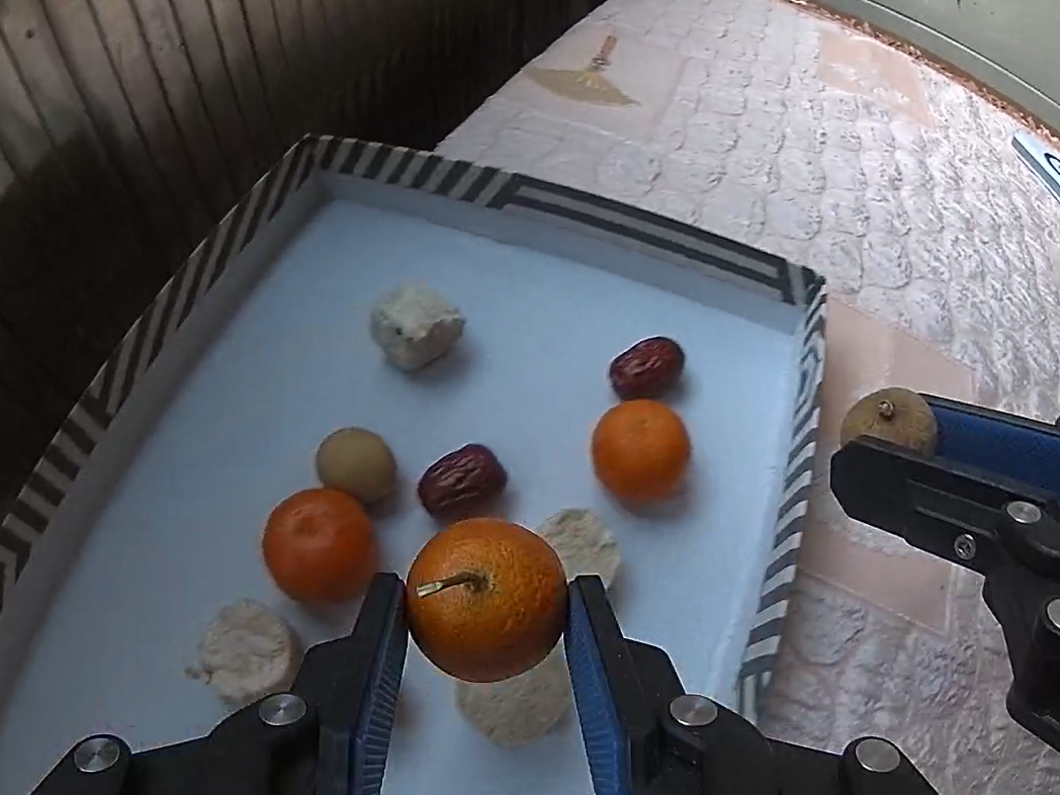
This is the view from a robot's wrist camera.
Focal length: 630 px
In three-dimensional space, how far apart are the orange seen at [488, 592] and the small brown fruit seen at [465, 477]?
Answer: About 3.1 inches.
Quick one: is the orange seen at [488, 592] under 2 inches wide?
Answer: Yes.
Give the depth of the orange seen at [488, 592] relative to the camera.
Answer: About 4.2 inches.
